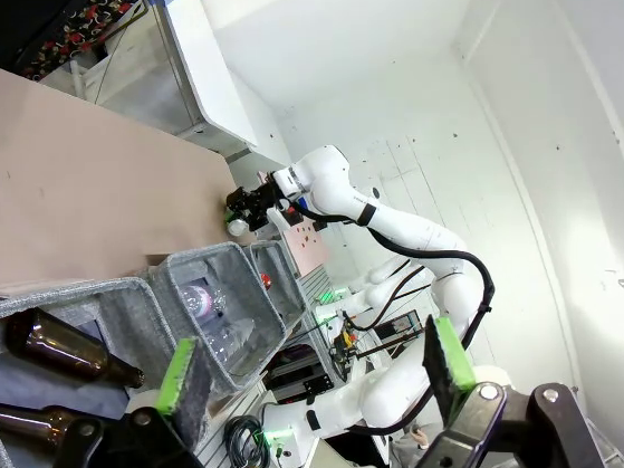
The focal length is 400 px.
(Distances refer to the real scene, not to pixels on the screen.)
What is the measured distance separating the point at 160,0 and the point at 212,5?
0.931 metres

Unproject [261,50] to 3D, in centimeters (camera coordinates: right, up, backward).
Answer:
(-32.4, 120.5, -246.7)

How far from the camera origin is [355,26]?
2589mm

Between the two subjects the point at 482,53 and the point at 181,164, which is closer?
the point at 181,164

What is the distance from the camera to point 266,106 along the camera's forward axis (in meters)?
3.304

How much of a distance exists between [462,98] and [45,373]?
392.3 cm

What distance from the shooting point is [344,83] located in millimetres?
3542

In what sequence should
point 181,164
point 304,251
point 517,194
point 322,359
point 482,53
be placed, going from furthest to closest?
point 517,194 → point 482,53 → point 304,251 → point 322,359 → point 181,164

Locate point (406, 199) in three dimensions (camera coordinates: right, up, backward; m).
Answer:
(0.874, 0.317, -3.653)

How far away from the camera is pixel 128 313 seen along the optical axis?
18.53 inches

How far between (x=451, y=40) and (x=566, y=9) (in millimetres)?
1639

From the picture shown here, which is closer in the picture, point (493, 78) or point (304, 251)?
point (304, 251)

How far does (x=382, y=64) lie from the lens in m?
3.437

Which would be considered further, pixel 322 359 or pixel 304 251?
pixel 304 251

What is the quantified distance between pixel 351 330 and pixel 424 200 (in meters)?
1.517

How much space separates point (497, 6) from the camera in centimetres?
254.2

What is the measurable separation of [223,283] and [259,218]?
0.262 m

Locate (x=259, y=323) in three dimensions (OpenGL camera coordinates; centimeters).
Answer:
(-10.7, -18.4, -81.7)

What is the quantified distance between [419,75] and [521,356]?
2.886 metres

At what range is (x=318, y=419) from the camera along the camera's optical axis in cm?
98.3

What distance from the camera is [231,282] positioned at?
0.821m

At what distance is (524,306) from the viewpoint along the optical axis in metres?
3.445

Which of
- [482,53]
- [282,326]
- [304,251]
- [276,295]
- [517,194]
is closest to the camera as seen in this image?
[282,326]
